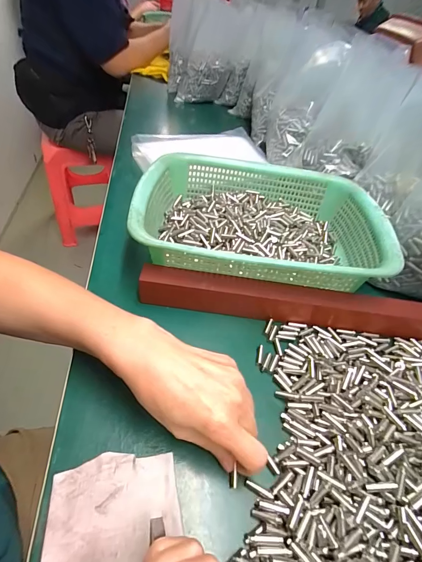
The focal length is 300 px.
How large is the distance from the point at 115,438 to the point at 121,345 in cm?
8.1

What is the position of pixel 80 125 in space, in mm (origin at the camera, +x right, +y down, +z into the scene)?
(-471, -563, 1077)

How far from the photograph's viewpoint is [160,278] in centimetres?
30.9

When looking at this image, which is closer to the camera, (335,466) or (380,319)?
(335,466)

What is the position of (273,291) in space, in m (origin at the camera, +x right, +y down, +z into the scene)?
(0.067, 0.011, 0.318)

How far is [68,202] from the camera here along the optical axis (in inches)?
55.17

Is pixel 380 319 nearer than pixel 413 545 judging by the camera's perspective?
No

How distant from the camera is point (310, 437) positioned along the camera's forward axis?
0.245 metres

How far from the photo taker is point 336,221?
17.54 inches

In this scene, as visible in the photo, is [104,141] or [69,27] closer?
[69,27]

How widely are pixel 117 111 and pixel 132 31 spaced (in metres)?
0.373

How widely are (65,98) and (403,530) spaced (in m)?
1.300

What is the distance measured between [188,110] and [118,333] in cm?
80.8

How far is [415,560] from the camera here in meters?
0.194

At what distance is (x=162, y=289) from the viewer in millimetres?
310

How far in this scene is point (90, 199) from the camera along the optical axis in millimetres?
1683

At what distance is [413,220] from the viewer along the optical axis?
1.127 ft

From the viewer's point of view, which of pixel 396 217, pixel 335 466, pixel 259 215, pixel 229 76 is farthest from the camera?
pixel 229 76

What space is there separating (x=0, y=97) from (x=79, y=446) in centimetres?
145.7

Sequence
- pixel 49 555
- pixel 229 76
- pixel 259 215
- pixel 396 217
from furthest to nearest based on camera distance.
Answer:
pixel 229 76
pixel 259 215
pixel 396 217
pixel 49 555

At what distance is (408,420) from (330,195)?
1.044ft

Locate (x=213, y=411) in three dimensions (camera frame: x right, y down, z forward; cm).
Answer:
(0.2, 8.7, 19.8)

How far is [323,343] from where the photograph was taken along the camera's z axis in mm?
317
